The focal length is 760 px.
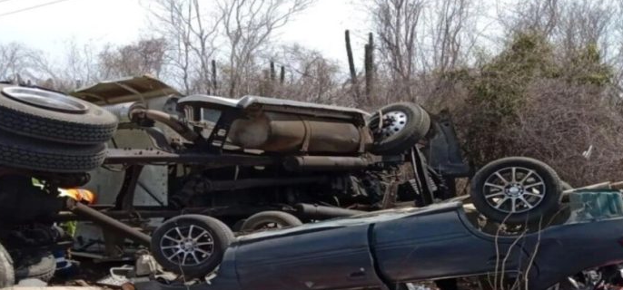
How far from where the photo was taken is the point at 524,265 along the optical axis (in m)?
3.95

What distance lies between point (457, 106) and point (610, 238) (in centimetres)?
978

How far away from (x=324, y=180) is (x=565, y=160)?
4099mm

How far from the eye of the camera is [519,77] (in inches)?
501

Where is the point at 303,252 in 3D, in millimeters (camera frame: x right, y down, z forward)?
(-43, 603, 4266)

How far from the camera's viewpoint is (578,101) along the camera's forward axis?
1149cm

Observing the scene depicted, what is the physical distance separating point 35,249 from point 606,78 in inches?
401

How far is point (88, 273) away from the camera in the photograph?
7287 mm

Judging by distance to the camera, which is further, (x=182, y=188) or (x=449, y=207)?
(x=182, y=188)

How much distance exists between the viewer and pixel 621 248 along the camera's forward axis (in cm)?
380

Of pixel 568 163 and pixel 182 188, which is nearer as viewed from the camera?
pixel 182 188

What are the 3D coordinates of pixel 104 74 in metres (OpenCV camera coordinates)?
(-8.99, -3.06, 33.08)

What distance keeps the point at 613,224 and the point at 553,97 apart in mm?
8310

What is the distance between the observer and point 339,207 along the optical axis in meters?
8.33

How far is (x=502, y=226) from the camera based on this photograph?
4126 millimetres

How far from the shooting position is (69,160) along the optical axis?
5751 millimetres

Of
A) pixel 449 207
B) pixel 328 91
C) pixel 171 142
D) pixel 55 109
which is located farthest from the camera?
pixel 328 91

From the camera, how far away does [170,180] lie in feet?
25.6

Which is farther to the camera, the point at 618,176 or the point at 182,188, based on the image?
the point at 618,176

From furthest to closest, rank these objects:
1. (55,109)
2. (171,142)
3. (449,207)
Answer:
(171,142), (55,109), (449,207)

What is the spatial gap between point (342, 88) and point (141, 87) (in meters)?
13.7

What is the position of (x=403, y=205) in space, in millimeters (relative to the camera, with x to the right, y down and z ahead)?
(1003, 657, 8308)

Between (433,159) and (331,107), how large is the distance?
1957 millimetres
